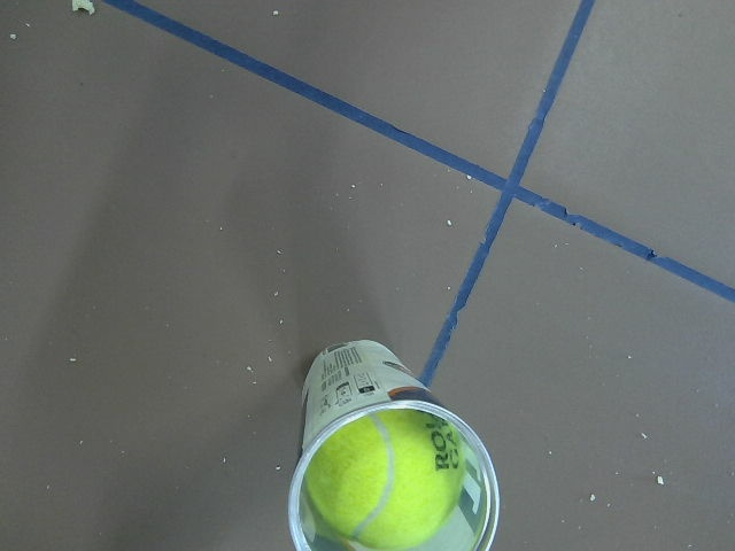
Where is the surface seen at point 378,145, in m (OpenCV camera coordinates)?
(-0.025, -0.084, 0.359)

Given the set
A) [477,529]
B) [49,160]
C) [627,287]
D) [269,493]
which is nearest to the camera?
[477,529]

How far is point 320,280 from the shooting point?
35.9cm

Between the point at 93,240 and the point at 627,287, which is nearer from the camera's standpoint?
the point at 93,240

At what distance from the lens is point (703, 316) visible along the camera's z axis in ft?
1.36

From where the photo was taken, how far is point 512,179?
0.37 m

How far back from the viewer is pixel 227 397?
35.7cm

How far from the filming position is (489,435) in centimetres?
38.9

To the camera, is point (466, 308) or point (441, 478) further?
point (466, 308)

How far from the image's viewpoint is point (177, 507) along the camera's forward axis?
1.176 feet

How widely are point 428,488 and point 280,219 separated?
0.19 m

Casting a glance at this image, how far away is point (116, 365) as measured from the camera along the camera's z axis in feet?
1.13

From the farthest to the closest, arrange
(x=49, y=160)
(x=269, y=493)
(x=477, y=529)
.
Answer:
(x=269, y=493) → (x=49, y=160) → (x=477, y=529)

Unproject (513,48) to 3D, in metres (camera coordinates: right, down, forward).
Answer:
(0.063, -0.147, 0.363)

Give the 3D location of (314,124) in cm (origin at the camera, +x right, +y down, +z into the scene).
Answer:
(-6.5, -9.5, 35.3)

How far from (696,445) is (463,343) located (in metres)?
0.20

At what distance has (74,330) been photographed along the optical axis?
33.9 cm

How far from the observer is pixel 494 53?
36.1 centimetres

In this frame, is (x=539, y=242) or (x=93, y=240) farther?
(x=539, y=242)

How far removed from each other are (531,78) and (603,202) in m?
0.10

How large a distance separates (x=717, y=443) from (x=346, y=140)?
13.87 inches

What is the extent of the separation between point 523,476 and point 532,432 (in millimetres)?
33

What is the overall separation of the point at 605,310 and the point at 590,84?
15.6 centimetres
